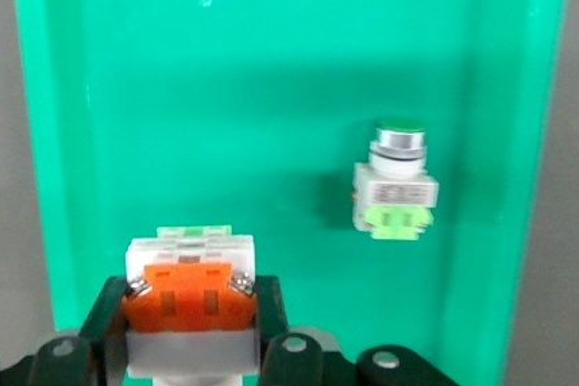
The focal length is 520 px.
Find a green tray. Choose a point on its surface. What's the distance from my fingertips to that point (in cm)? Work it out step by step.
Where the fingertips would meet: pixel (193, 329), depth: about 16.4 cm
Green tray: pixel (220, 43), depth: about 28.2 cm
Ahead = object depth - fingertip depth = 28.2 - 16.4 = 11.8 cm
Right of the fingertips: about 0.7 cm
Down from the fingertips: about -10.9 cm
Distance = sqrt(ahead^2 + right^2 + down^2) = sqrt(11.8^2 + 0.7^2 + (-10.9)^2) = 16.1 cm
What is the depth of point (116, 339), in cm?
13.8
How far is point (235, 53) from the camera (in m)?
0.28
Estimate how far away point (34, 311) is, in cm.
33.1
